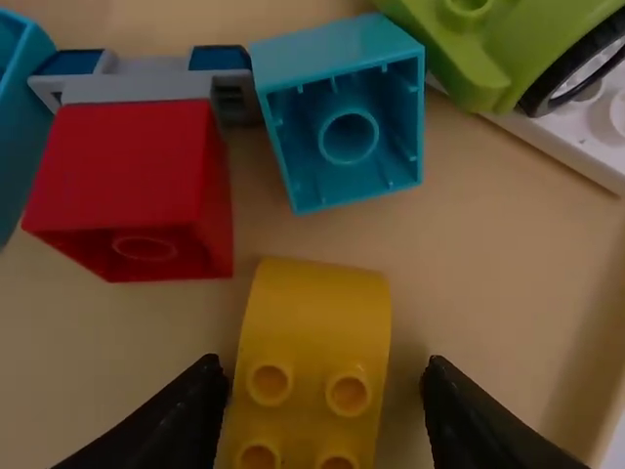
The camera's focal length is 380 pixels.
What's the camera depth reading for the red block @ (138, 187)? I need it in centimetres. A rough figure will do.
7 cm
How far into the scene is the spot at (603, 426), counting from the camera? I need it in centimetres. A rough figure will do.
9 cm
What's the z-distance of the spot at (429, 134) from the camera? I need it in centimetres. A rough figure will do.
10 cm
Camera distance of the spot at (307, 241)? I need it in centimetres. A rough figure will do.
10 cm
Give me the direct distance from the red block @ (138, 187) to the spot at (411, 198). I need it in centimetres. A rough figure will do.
6 cm
